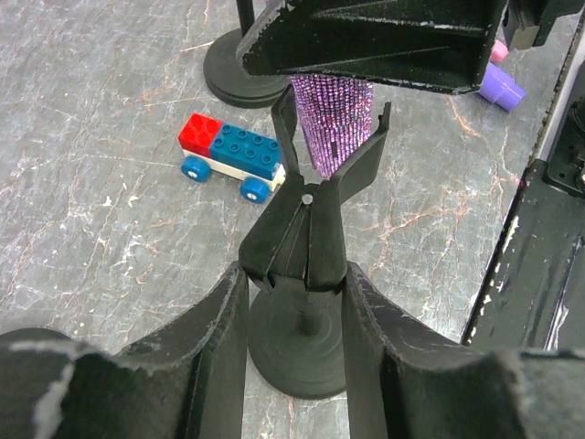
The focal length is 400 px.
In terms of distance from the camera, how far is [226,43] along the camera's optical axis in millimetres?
456

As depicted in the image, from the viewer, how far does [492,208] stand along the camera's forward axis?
0.385m

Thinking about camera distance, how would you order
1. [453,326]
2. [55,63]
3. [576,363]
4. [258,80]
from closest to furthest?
[576,363] → [453,326] → [258,80] → [55,63]

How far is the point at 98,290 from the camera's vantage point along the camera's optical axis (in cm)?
35.4

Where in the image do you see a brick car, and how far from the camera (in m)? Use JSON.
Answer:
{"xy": [231, 155], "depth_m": 0.357}

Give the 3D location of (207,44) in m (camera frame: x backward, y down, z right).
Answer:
(-0.481, -0.212, -0.104)

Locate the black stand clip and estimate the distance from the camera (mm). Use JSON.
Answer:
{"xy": [303, 238], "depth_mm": 136}

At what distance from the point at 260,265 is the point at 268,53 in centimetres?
7.0

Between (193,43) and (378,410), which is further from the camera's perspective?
(193,43)

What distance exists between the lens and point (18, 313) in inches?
13.62

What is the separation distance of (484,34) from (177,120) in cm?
37.7

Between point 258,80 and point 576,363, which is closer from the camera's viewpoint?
point 576,363

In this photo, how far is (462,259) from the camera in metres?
0.363

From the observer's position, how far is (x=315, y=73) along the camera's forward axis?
0.138 meters

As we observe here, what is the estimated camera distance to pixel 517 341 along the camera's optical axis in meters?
0.330

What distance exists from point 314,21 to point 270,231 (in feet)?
0.223

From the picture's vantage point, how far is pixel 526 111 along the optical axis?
43.6 centimetres

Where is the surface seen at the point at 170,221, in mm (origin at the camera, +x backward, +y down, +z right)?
(-381, 2, -117)

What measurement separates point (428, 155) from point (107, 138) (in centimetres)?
33.9
